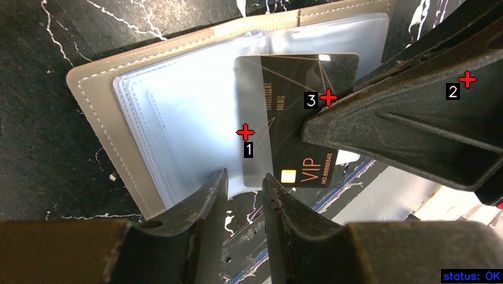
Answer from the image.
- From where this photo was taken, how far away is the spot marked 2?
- 97 mm
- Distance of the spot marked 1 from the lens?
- 136 mm
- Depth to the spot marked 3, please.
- 122 mm
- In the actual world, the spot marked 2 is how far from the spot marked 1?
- 95 mm
